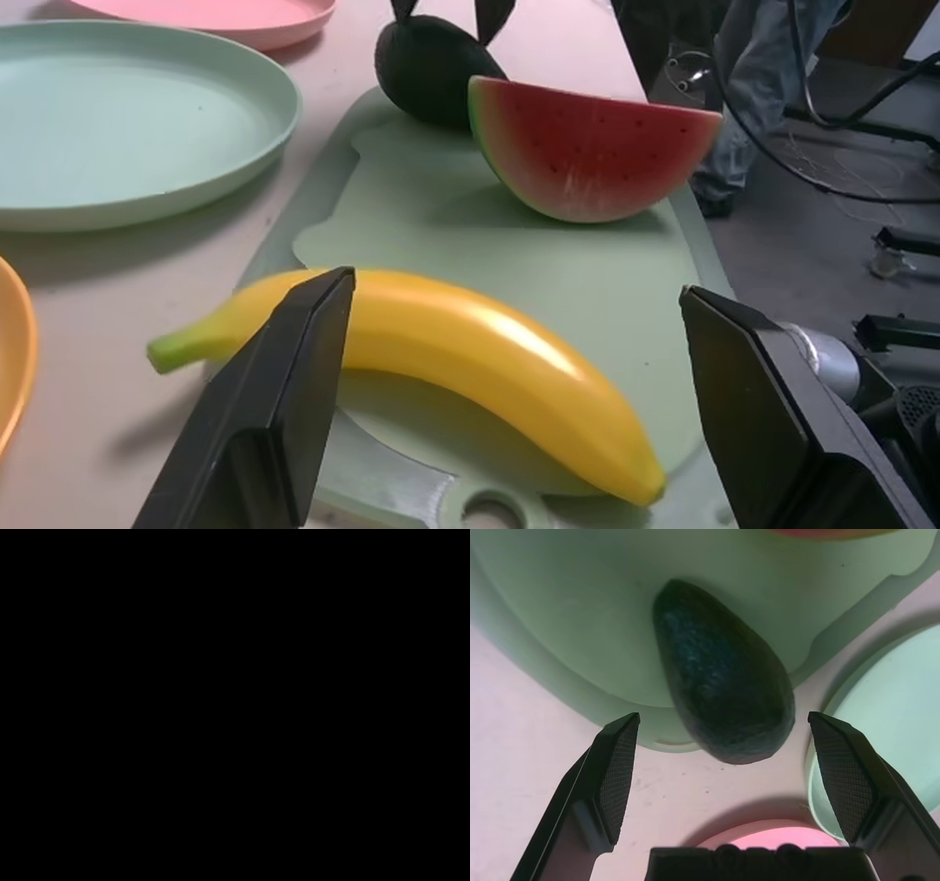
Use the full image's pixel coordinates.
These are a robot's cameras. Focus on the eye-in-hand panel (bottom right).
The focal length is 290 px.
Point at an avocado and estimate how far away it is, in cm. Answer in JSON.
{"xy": [724, 689], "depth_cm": 11.4}
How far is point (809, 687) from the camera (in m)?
0.191
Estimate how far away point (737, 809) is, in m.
0.220
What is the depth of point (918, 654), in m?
0.194
